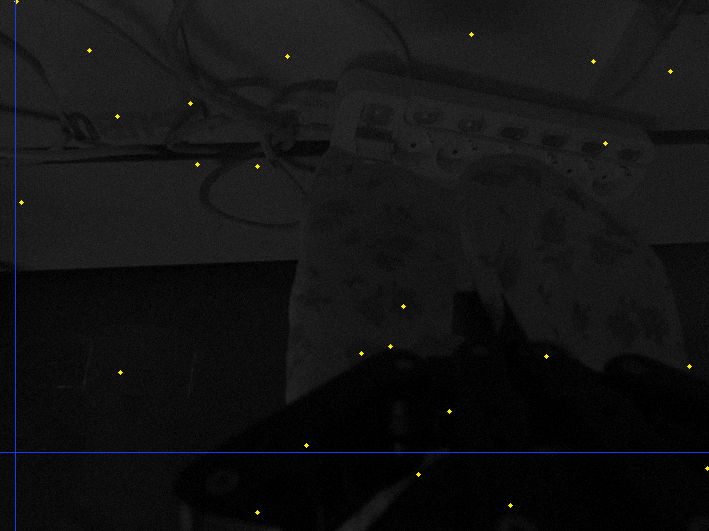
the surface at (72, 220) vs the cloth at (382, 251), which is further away The surface at (72, 220)
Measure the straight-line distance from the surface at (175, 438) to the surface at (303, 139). About 35.9 centimetres
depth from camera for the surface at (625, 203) About 61.7 centimetres
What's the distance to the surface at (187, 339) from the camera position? About 66.9 centimetres
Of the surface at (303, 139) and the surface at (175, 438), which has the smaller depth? The surface at (303, 139)
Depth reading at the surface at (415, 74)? About 48.1 centimetres
